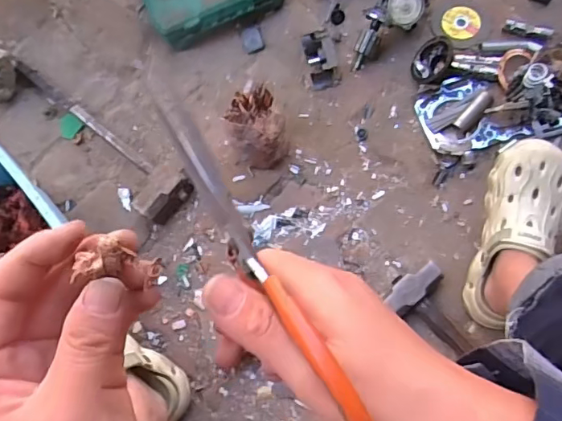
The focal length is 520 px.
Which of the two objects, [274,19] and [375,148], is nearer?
[375,148]

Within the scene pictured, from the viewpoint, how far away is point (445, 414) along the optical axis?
20.3 centimetres

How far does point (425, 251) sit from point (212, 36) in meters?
0.52

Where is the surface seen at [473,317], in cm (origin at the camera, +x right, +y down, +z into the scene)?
(27.0, 15.1, 71.2)

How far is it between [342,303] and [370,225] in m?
0.58

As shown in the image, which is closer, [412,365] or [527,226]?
[412,365]

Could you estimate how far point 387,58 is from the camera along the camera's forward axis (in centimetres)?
84.7

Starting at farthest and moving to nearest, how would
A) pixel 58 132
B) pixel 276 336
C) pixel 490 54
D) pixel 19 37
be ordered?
pixel 19 37
pixel 58 132
pixel 490 54
pixel 276 336

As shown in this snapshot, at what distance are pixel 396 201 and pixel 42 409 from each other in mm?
651

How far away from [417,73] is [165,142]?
1.449 feet

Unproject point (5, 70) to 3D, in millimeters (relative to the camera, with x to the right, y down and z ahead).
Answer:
(-454, -231, 892)

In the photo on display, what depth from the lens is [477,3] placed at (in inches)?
32.85

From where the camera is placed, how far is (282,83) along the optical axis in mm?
871

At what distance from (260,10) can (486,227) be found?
521 millimetres

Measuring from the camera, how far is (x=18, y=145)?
36.37 inches

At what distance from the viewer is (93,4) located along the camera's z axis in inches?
38.79

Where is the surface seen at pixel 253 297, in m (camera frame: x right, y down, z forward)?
(-0.011, 0.035, 0.208)

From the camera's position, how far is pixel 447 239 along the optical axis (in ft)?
2.48

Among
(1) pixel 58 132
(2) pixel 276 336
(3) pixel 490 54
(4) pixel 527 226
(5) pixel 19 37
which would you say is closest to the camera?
(2) pixel 276 336

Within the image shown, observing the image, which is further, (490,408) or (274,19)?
(274,19)

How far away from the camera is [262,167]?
83.4 centimetres

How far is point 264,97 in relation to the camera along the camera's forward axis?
2.500ft

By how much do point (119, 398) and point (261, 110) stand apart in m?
0.57
